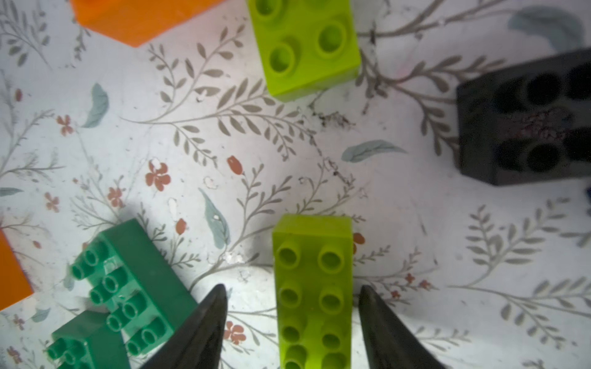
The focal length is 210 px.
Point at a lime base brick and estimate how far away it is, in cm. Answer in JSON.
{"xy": [312, 241], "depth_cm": 7.8}
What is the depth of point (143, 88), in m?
0.107
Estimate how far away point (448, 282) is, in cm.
9.0
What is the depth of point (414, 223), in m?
0.089
